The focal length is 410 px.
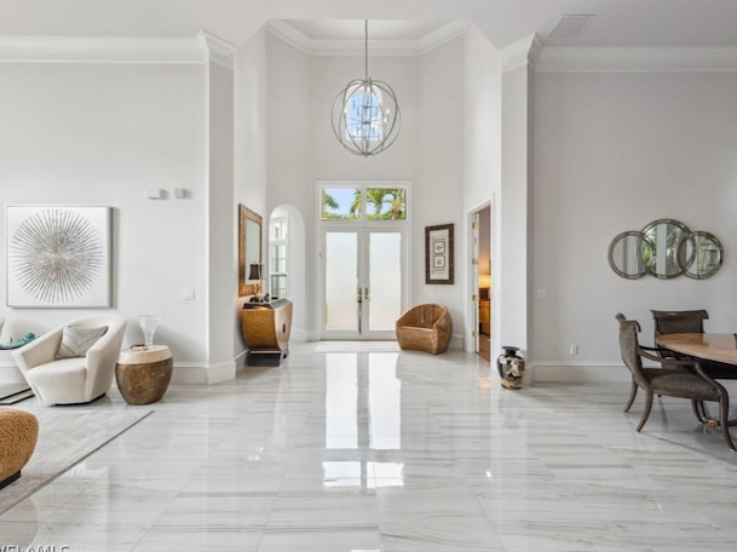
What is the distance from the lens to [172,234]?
4.88 metres

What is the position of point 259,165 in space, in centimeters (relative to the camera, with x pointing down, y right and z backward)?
(-180, -178, -670)

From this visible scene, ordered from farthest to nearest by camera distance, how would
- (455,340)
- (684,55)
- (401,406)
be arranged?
(455,340)
(684,55)
(401,406)

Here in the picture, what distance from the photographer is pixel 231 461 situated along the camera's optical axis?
2982 millimetres

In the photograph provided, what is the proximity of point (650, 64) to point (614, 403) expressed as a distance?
13.3 feet

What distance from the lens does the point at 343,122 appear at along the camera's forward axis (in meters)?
7.97

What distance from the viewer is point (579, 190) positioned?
5092 mm

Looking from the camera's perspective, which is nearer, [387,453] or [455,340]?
[387,453]

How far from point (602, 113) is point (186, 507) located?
5.81 metres

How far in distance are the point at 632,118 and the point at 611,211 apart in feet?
3.83

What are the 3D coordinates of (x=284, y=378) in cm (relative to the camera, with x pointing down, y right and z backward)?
(131, -107, -529)

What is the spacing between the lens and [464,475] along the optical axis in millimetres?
2816

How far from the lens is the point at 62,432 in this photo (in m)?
3.44

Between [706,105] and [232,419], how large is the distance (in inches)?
254

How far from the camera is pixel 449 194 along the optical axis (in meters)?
7.50

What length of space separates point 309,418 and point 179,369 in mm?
1983

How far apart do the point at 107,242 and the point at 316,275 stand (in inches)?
155

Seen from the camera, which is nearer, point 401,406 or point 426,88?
point 401,406

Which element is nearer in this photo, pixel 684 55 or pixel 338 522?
pixel 338 522

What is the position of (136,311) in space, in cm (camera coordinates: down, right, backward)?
(42, -275, -486)

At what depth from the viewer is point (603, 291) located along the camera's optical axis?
16.7ft

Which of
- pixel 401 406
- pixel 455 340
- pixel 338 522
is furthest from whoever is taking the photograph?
pixel 455 340

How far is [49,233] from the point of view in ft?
15.6
